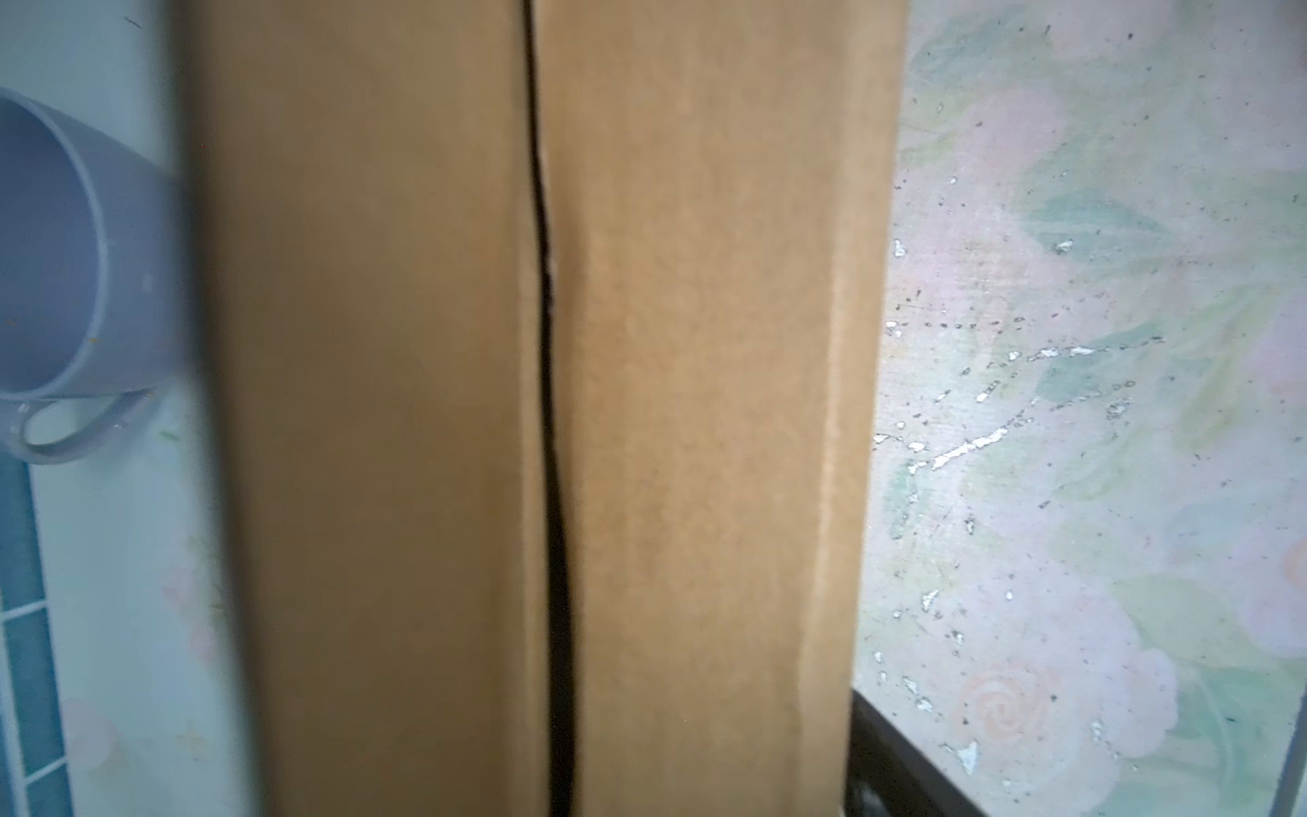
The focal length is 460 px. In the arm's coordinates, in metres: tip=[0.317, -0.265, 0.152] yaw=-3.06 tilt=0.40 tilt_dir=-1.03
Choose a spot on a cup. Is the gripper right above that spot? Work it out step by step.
Cup: pixel (92, 208)
Going straight down, the gripper lands at: (690, 511)
Gap right in the picture ~ -0.221 m
Gap up in the picture ~ 0.125 m
Picture right, in the arm's axes = (cos(yaw), sin(yaw)) = (cos(-3.06), sin(-3.06)) = (-0.997, -0.082)
Picture up, in the arm's axes = (-sin(yaw), cos(yaw)) = (0.082, -0.997)
Move = gap right * picture right + gap up * picture up = -0.221 * (-0.997, -0.082) + 0.125 * (0.082, -0.997) = (0.231, -0.107) m
New position = tip + move = (0.317, -0.265) + (0.231, -0.107) = (0.548, -0.372) m
Distance to move = sqrt(0.231**2 + (-0.107)**2) = 0.255 m
Lined up (within 0.02 m)? 0.255 >= 0.02, so no
